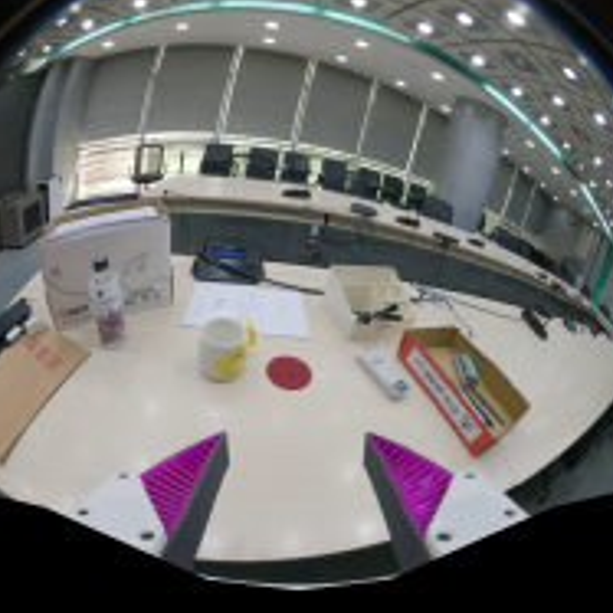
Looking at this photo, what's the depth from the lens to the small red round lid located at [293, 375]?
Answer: 55.7 cm
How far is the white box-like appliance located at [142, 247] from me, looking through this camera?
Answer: 52.2 cm
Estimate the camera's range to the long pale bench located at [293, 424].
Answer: 45.9 cm
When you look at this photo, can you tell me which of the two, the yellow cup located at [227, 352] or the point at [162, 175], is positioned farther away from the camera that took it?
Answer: the point at [162, 175]
